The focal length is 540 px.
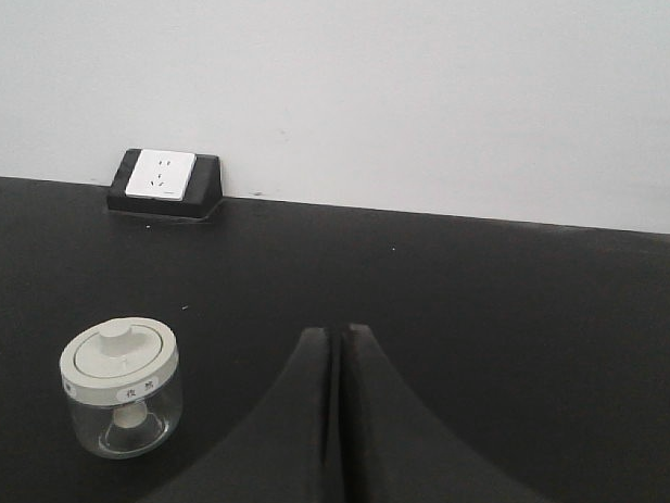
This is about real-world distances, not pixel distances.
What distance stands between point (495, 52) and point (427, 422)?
28.43 inches

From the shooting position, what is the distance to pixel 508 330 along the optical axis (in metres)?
0.585

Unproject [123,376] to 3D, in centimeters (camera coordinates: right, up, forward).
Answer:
(-14.6, -8.6, 37.8)

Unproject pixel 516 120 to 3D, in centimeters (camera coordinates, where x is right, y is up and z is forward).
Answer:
(25.5, 18.5, 75.3)

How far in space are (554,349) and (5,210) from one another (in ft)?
2.473

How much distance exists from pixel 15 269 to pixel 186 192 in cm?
24.0

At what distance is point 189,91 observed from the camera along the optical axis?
79.4 centimetres

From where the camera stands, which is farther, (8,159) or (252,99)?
(8,159)

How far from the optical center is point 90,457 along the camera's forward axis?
423 millimetres

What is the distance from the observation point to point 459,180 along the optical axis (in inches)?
31.82

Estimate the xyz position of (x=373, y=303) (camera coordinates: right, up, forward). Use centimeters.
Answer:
(4.4, -5.9, 61.6)

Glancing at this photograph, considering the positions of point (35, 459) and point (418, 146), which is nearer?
point (35, 459)

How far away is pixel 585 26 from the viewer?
683 mm

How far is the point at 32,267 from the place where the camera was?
656mm

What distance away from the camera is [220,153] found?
0.836m

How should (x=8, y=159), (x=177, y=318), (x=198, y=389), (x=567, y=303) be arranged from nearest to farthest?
(x=198, y=389) → (x=177, y=318) → (x=567, y=303) → (x=8, y=159)

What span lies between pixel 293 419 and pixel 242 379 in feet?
1.441

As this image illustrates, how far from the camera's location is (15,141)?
871 mm

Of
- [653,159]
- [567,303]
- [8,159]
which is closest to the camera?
[567,303]

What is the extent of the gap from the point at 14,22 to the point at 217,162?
0.347 m

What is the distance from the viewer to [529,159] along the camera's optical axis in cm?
77.9

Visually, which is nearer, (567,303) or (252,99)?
(567,303)

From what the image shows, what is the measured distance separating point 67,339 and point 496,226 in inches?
23.05
